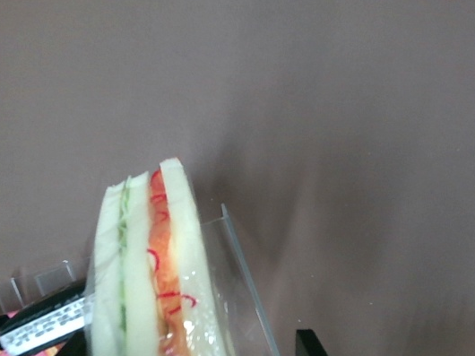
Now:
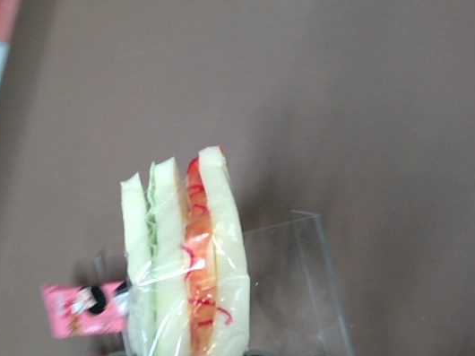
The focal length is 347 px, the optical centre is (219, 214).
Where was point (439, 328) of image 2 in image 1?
[387, 311]
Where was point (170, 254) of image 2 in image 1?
moved
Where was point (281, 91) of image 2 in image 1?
[196, 71]
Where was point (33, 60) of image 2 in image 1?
out of view
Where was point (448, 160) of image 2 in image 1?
[381, 132]
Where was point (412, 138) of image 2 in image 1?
[342, 112]
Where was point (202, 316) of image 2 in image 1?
moved
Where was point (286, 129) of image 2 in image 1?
[206, 113]
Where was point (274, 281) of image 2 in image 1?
hidden
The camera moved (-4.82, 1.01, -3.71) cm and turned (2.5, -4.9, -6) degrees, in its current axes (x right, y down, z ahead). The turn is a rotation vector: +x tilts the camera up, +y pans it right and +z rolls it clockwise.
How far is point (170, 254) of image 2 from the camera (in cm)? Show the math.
Same point in image 1: it moved, so can't triangulate
Estimated depth ≈ 12.1 cm
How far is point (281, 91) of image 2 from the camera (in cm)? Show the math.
Same point in image 1: (196, 71)
Lens distortion: small
Corrected for the turn = (196, 71) rotated by (-2.5, 4.9, 6) degrees = (240, 88)
Disparity in x = 240 − 281 = -41 px
Pixels from centre = 240 − 219 = 21 px
Depth = (focal length × move right − pixels from centre × move ahead) / disparity = (347 × (-4.82) − 21 × (-3.71)) / (-41) = (-1672.54 − (-77.91)) / (-41) = -1594.63 / (-41) = 38.9 cm
